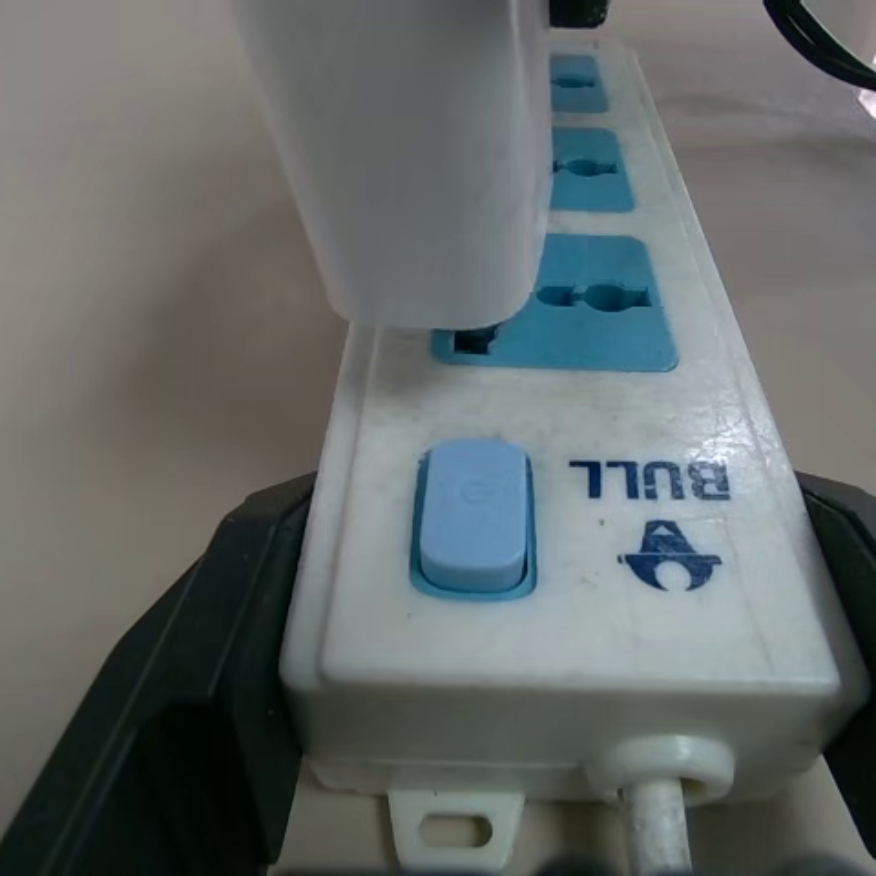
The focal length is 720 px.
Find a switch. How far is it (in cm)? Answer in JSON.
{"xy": [477, 497], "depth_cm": 7.6}
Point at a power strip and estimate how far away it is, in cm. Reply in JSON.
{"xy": [676, 643], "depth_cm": 6.9}
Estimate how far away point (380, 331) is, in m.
0.102
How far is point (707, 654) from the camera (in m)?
0.069
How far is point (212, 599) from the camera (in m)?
0.068
